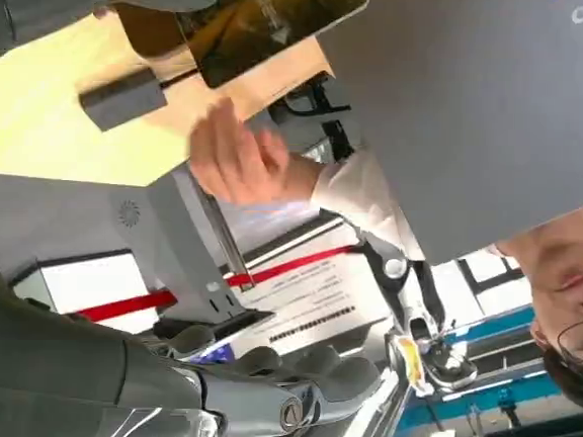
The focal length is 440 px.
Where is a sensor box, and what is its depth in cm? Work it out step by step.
Position in the image: (121, 98)
Endpoints: (87, 114), (159, 85)
Span in pixels = sqrt((159 - 87)**2 + (114 - 85)**2) = 78 px
Actual span ~ 6.8 cm
Distance from the camera = focal length * actual span / span in pixels = 440 * 6.8 / 78 = 38.4 cm
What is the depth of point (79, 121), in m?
0.413
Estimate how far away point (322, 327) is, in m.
5.768
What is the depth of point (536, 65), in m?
0.295
